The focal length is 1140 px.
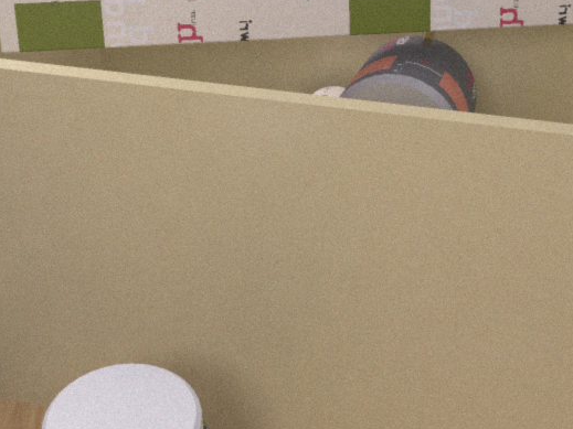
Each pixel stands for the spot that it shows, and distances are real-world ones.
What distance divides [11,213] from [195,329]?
0.347 ft

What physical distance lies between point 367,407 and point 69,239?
0.17m

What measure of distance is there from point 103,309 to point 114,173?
0.292ft

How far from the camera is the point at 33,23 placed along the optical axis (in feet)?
1.95

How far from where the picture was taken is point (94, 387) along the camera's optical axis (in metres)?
0.45

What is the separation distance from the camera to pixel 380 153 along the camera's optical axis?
1.556 feet

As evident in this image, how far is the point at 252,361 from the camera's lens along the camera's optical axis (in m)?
0.57

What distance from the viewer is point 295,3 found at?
0.60 metres

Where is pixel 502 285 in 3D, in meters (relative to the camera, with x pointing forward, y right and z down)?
(0.501, 0.096, 0.031)

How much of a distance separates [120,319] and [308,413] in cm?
10.7

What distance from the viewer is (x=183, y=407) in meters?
0.45

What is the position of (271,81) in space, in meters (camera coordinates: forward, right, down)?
(0.820, -0.011, -0.096)

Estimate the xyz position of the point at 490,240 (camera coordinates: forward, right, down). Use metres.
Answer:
(0.488, 0.088, 0.011)

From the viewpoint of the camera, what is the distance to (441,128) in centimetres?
45.9

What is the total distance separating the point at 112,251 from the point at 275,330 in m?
0.09

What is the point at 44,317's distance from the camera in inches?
23.22

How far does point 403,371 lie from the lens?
0.55 m
